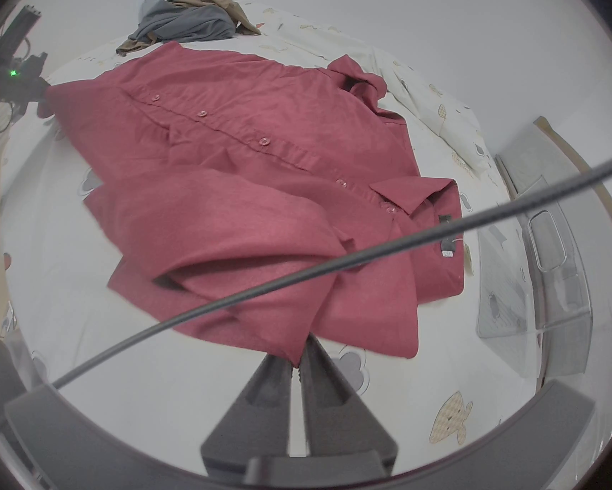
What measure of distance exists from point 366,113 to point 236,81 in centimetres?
20.0

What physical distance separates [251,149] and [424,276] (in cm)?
19.2

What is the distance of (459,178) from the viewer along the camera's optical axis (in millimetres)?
324

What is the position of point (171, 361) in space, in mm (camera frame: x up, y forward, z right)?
(-73, 86, -82)

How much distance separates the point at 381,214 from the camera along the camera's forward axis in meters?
0.157

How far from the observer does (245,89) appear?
0.665 feet

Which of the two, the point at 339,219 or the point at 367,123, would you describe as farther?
the point at 367,123

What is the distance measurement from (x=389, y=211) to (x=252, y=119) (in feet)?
0.591

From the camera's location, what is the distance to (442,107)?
0.356m

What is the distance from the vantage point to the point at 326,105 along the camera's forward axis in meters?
0.227

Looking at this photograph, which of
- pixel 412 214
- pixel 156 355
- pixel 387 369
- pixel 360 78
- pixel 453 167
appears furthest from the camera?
pixel 453 167

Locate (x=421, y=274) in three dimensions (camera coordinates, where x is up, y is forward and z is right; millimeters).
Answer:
(-25, 141, 97)

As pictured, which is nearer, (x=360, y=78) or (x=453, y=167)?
(x=360, y=78)

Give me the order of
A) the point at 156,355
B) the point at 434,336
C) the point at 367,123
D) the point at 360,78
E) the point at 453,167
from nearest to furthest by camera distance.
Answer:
the point at 156,355 < the point at 434,336 < the point at 367,123 < the point at 360,78 < the point at 453,167

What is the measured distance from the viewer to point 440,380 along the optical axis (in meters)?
0.135

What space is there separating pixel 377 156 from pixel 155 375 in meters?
0.298

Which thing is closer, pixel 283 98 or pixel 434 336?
pixel 434 336

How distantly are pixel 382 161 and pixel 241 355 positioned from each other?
0.811 ft

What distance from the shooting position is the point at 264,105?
7.74 inches

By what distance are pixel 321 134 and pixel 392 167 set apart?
0.326ft

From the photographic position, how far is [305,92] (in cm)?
23.1

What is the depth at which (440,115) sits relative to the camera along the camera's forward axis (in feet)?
1.171

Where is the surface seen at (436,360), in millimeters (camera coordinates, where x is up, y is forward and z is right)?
(-112, 141, 128)
